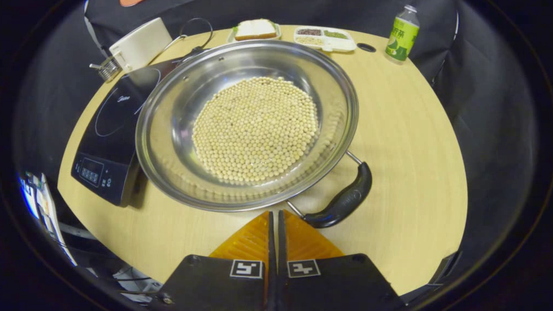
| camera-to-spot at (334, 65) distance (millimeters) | 177 |
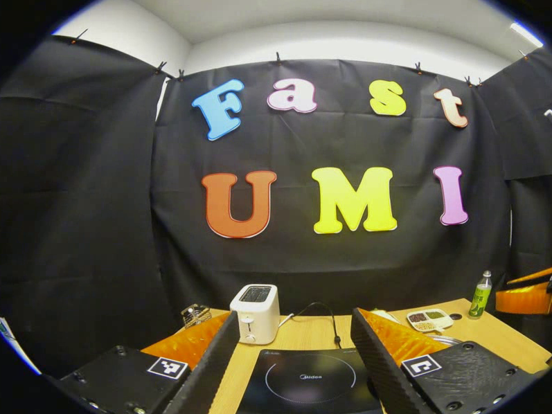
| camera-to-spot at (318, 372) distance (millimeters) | 345 |
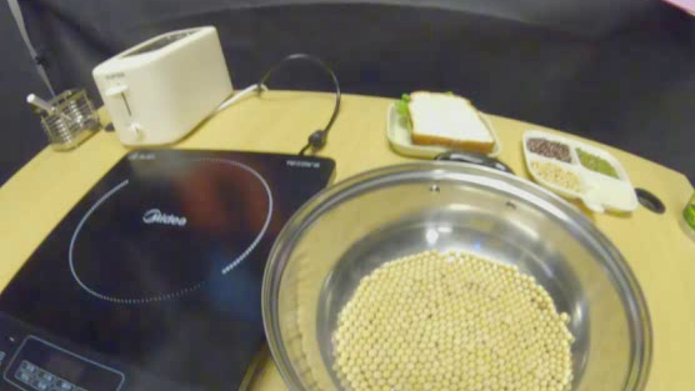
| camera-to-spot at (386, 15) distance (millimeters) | 675 |
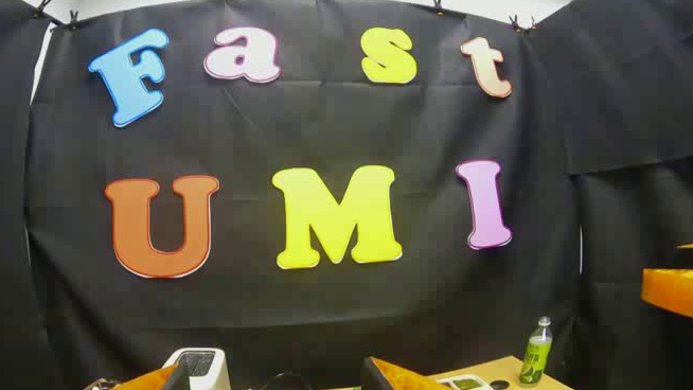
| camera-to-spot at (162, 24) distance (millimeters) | 815 |
